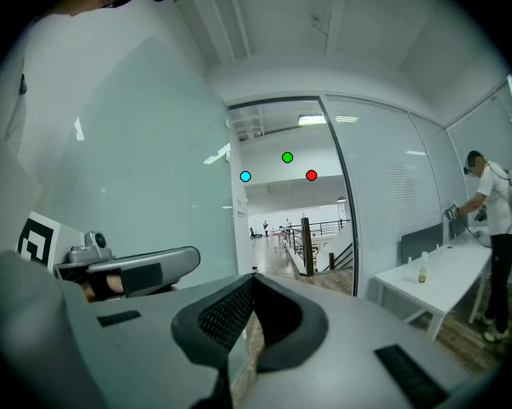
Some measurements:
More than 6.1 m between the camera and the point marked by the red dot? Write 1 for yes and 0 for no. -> 0
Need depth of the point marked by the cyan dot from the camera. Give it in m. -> about 2.78 m
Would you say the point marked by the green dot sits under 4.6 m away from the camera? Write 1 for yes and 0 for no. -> 1
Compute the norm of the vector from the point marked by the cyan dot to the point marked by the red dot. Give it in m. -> about 1.40 m
